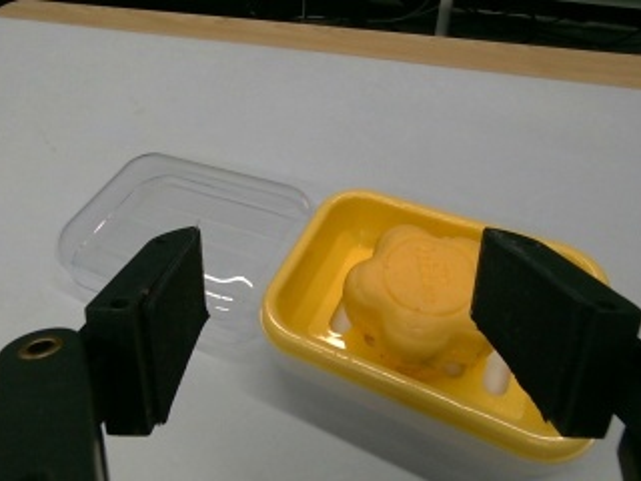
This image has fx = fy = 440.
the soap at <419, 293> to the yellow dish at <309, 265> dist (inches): 2
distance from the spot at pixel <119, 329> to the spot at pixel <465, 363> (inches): 6
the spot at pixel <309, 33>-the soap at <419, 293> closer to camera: soap at <419, 293>
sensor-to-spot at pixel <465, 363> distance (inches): 7
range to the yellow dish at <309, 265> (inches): 8
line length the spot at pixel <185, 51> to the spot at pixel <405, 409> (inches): 15
